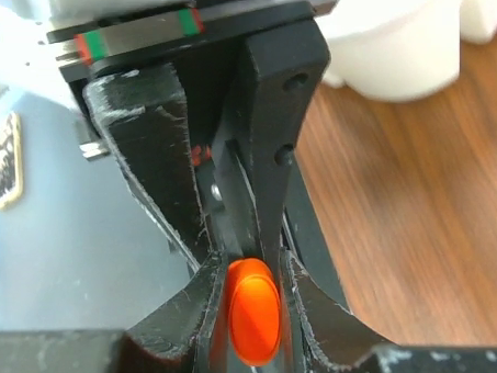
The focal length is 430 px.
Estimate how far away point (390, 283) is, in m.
0.330
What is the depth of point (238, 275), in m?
0.124
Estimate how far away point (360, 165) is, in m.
0.361
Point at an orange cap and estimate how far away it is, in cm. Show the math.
Location: (255, 304)
Edges: (252, 259), (255, 365)
Apparent size = sqrt((255 - 252)^2 + (365 - 259)^2) = 106 px
True size: about 3.1 cm
Distance from the camera = focal length * true size / apparent size = 430 * 3.1 / 106 = 12.6 cm
